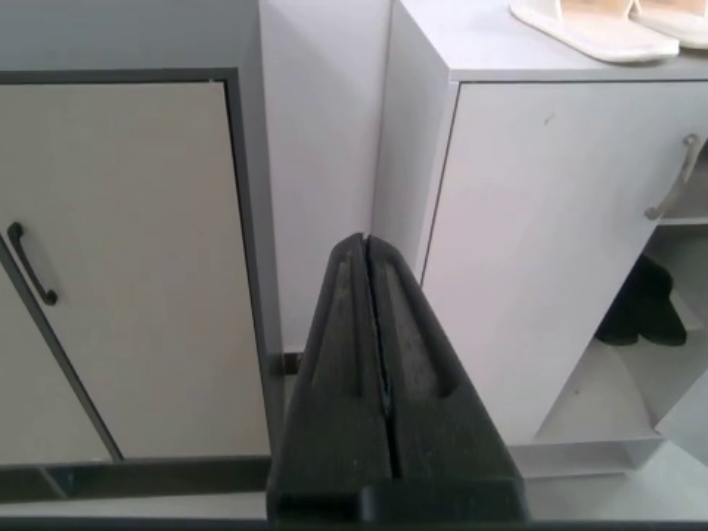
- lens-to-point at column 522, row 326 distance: 0.42 m
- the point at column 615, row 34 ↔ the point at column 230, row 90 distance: 0.24 m
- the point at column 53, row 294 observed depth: 0.35 m
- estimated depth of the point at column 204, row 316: 0.38 m
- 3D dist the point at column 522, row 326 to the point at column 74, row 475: 0.55 m
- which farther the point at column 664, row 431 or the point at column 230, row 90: the point at column 664, row 431
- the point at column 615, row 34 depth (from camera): 0.31 m
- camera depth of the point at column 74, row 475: 0.57 m
